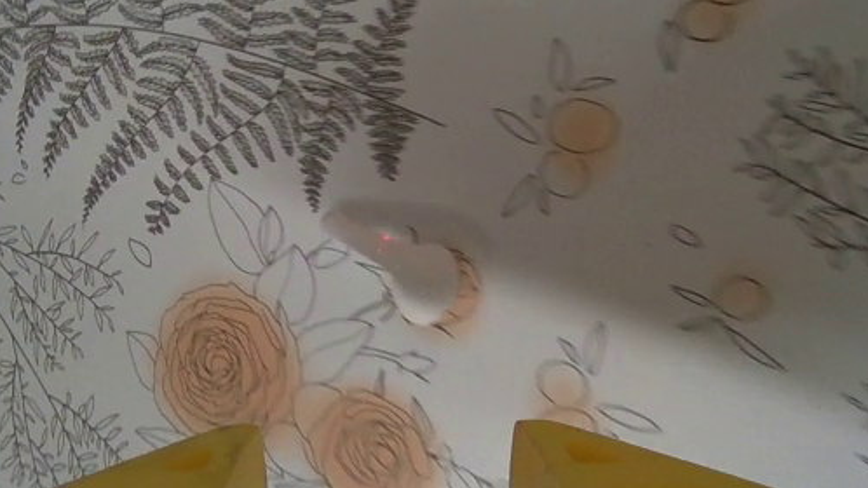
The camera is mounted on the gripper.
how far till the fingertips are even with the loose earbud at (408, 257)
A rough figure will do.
6 cm from the fingertips.
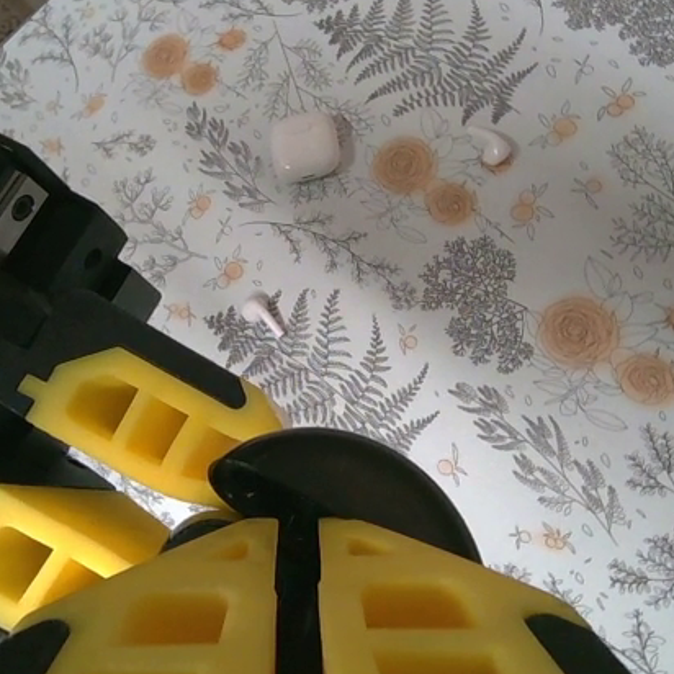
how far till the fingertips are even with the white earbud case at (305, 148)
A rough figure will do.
35 cm from the fingertips.
